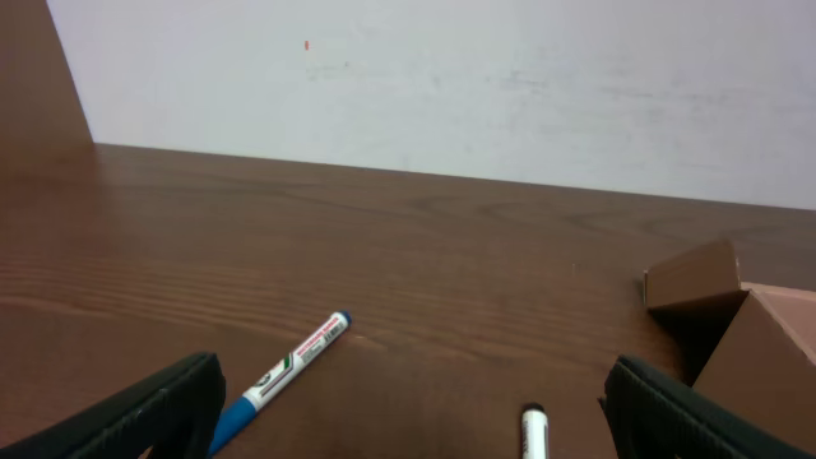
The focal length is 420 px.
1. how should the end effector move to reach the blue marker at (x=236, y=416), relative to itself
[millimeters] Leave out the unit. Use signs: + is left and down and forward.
(108, 144, 107)
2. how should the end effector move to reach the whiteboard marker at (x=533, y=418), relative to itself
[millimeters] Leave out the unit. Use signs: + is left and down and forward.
(-77, 148, 110)
